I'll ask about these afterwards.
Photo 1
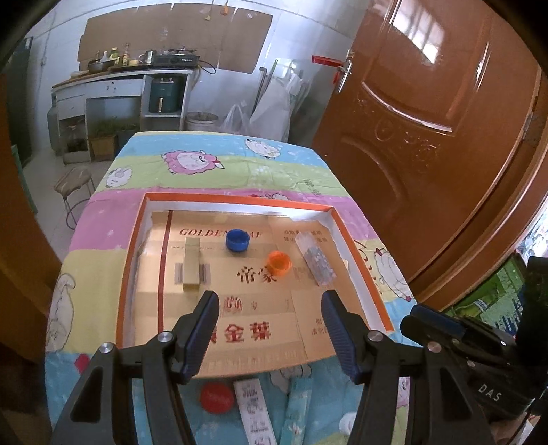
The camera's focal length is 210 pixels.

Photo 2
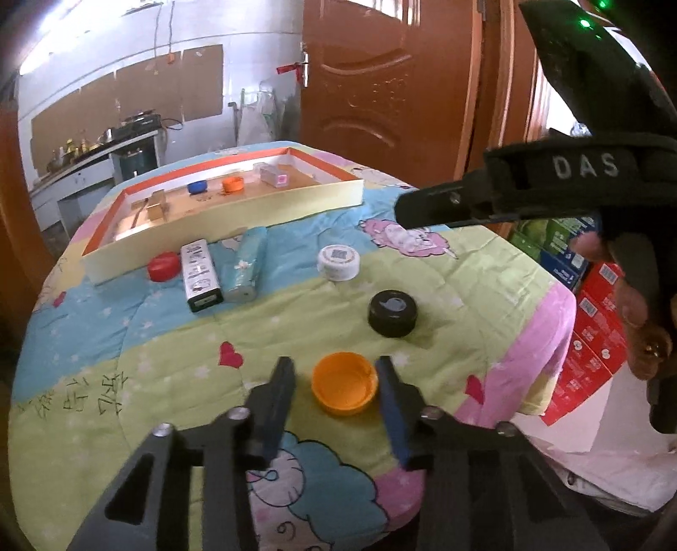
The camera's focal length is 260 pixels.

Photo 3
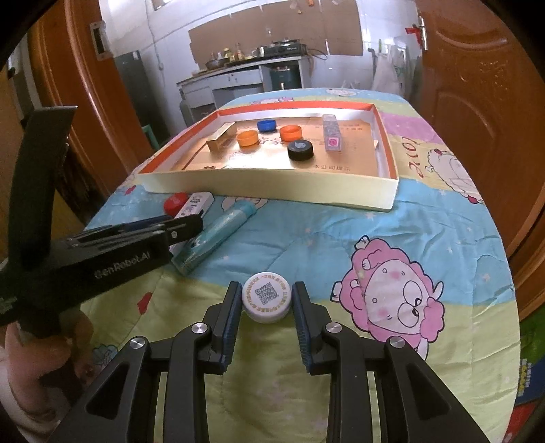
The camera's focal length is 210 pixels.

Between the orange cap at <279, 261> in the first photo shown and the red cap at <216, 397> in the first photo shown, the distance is 6.8 inches.
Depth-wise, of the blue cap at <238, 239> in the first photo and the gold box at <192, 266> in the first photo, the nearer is the gold box.
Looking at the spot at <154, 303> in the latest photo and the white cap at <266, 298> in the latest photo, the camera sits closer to the white cap at <266, 298> in the latest photo.
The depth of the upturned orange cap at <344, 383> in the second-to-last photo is 4.6 inches.
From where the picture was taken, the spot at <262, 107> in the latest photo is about 13.2 inches away.
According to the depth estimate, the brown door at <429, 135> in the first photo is 18.8 inches from the camera.
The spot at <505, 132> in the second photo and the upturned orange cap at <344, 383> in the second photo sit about 24.6 inches from each other.
